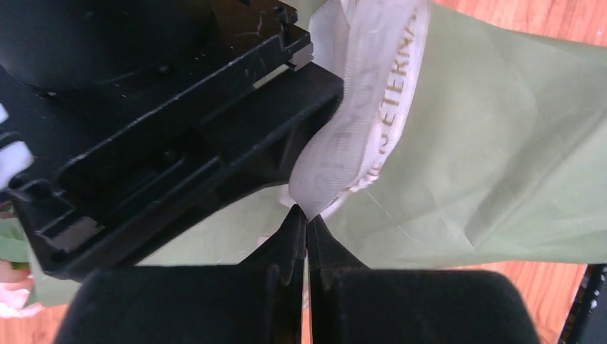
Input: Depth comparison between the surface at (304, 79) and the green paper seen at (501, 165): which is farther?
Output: green paper seen at (501, 165)
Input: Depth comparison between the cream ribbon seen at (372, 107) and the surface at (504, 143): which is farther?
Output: surface at (504, 143)
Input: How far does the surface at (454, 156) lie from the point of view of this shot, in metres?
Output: 0.208
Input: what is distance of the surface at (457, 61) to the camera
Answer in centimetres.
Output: 19.5
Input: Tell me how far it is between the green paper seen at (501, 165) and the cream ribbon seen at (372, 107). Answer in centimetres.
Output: 13.7
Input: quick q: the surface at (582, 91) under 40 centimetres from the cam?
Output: yes
